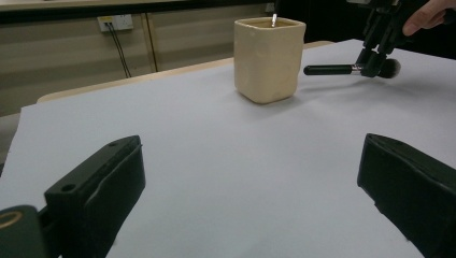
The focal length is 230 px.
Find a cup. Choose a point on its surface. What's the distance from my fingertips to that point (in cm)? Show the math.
Where the fingertips would meet: pixel (248, 144), depth ≈ 11.4 cm
Cup: pixel (268, 45), depth ≈ 29.7 cm
Forward = object depth - fingertip depth = 29.7 - 11.4 = 18.3 cm
Right of the fingertips ≈ 4.1 cm
Down from the fingertips ≈ -11.4 cm
Straight-line distance = √(forward² + right² + down²) = √(18.3² + 4.1² + (-11.4)²) = 21.9 cm
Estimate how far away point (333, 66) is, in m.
0.375
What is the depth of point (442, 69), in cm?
46.5
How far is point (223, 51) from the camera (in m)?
1.737
